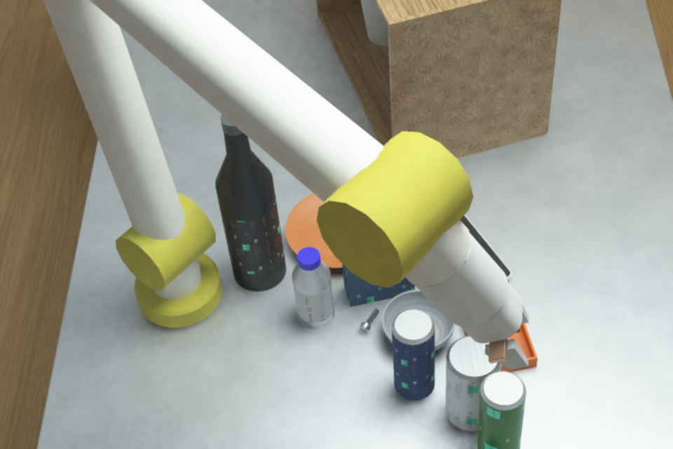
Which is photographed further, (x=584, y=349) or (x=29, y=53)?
(x=29, y=53)

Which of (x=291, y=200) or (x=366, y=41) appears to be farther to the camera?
(x=366, y=41)

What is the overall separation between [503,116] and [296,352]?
1.597ft

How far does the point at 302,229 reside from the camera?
5.548 feet

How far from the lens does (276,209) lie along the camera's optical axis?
1551mm

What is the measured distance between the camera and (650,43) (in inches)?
75.73

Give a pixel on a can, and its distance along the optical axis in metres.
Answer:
(413,354), 1.415 metres

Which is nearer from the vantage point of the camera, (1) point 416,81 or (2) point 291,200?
(1) point 416,81

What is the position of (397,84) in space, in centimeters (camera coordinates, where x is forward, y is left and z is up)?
(162.8, -8.6, 19.6)

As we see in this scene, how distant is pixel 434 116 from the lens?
66.82 inches

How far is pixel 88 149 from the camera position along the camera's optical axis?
124.84 inches

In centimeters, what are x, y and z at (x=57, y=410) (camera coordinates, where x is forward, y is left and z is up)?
(152.3, 36.7, -24.3)

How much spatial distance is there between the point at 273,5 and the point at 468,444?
36.81 inches

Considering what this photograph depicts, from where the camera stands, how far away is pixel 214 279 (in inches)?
63.24

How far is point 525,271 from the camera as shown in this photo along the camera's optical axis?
5.336 ft

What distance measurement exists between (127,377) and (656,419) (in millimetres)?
688

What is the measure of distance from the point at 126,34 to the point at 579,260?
0.896 meters

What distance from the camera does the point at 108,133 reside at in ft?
4.512
